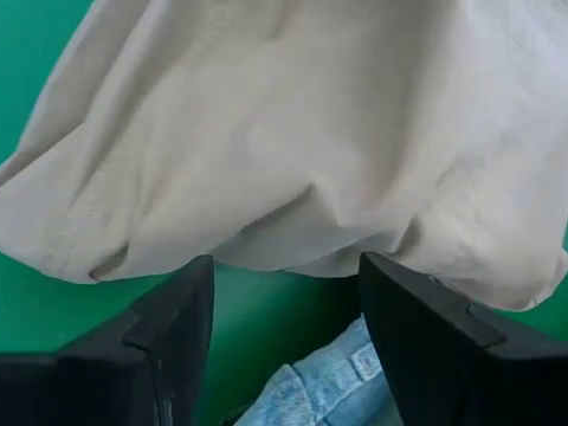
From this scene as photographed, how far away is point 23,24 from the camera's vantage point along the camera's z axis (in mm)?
190

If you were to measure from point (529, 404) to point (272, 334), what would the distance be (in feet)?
0.62

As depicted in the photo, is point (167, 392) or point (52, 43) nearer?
point (167, 392)

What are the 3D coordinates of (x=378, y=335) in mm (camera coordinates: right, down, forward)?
(22, 30, 95)

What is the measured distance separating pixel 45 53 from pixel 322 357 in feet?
0.70

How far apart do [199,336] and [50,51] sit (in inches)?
7.58

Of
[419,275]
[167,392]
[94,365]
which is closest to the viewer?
[94,365]

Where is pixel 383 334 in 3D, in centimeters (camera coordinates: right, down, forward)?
(2.3, 2.8, 9.2)

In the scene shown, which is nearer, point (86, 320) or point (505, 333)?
point (505, 333)

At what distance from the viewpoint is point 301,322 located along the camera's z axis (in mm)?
240

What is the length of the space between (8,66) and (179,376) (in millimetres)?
201

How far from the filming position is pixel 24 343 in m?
0.18

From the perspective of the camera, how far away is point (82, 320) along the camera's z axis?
18.9cm

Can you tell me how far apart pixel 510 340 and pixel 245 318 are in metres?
0.18

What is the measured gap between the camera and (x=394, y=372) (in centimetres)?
8.8

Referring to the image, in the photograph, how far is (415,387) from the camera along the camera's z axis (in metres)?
0.08

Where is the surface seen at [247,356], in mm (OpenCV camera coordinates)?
(-22, 85, 224)

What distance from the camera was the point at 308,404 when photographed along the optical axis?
6.82 inches

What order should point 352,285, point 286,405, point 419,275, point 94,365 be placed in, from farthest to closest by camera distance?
1. point 352,285
2. point 286,405
3. point 419,275
4. point 94,365

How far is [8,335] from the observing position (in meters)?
0.17

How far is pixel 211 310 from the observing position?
0.10 m

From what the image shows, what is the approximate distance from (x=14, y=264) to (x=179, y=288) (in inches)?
5.94

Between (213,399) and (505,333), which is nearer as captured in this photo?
(505,333)
